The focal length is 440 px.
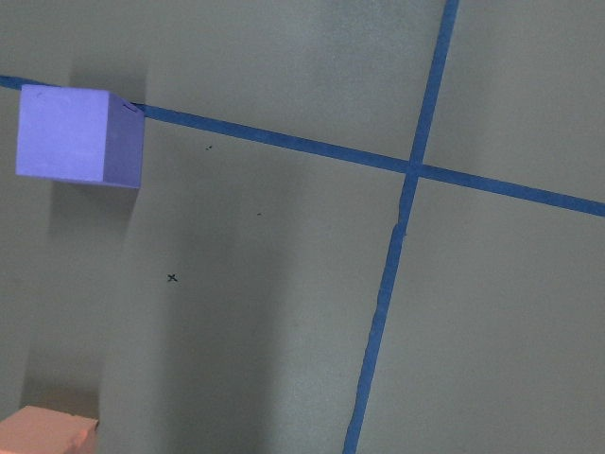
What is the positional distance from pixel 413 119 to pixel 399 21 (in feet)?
0.251

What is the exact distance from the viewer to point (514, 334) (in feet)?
1.113

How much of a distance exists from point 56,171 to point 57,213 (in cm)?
7.4

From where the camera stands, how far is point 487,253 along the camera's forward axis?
1.110 ft

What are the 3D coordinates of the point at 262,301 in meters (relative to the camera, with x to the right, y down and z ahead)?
(-0.032, 0.059, 0.343)

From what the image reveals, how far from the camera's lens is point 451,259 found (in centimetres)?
33.9

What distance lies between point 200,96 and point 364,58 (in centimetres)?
13.0

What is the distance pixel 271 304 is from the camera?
342 mm

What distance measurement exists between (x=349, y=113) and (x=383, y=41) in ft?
0.202

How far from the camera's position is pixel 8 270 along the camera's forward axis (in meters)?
0.346

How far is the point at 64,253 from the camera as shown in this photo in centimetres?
34.5

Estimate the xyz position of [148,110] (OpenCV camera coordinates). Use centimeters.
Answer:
(-12.1, -9.0, 34.2)

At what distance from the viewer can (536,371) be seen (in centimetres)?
33.9

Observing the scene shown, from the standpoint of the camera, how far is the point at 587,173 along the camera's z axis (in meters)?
0.336

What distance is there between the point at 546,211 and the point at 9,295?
426mm

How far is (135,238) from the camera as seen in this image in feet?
1.127

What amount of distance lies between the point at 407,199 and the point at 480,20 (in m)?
0.148

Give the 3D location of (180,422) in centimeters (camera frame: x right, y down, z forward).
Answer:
(-9.8, 15.6, 34.5)
